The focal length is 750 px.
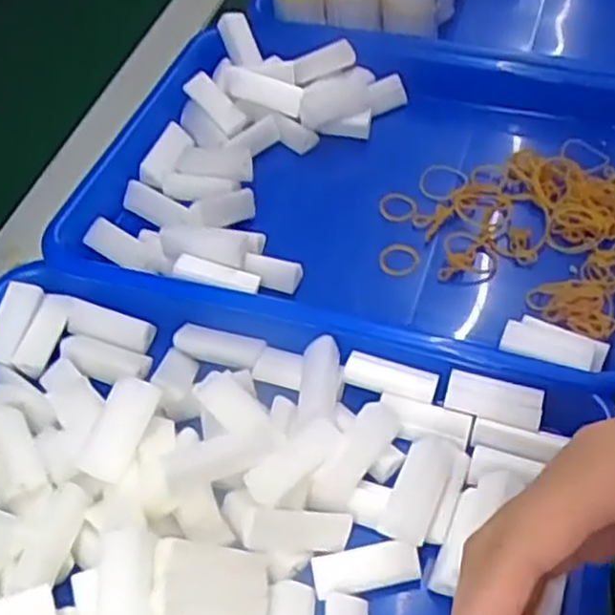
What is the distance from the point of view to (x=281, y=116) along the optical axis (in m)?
0.486

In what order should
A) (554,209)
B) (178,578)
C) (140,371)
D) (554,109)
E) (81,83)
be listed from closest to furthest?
1. (178,578)
2. (140,371)
3. (554,209)
4. (554,109)
5. (81,83)

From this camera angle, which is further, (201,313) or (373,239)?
(373,239)

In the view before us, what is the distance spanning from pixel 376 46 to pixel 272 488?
33.9cm

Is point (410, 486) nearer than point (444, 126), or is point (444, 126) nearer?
point (410, 486)

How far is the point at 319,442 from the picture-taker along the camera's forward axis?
333mm

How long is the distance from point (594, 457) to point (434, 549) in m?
0.124

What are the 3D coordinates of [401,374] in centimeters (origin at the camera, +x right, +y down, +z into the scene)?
(4.6, 3.3, 36.5)

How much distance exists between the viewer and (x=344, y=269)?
1.414 feet

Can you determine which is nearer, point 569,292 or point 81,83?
point 569,292

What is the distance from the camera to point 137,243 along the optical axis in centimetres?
42.8

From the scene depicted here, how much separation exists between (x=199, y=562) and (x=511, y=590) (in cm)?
13.7

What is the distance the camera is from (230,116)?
0.496 m

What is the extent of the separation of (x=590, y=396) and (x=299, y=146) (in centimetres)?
25.5

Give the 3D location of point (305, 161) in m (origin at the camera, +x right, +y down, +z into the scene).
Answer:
(-0.001, -0.096, 0.500)

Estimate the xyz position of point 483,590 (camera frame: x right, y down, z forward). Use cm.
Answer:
(5.0, 8.1, 20.9)

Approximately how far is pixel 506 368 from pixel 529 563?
155 millimetres

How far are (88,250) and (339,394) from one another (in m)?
0.173

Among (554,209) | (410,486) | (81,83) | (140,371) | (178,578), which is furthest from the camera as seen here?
(81,83)

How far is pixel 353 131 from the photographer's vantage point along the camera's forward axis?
1.631 feet

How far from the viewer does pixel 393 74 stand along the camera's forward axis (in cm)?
51.9

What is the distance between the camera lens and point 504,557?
0.690 ft

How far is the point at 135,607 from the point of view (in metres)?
0.294
